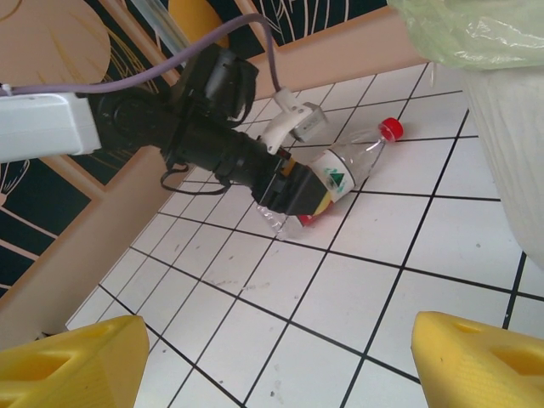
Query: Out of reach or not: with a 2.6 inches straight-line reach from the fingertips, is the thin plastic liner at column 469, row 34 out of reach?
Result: Yes
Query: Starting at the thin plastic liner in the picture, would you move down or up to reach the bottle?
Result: down
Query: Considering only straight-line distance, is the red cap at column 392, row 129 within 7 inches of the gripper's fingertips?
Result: No
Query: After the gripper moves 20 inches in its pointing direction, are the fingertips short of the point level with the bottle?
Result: No
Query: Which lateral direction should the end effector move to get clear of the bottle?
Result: left
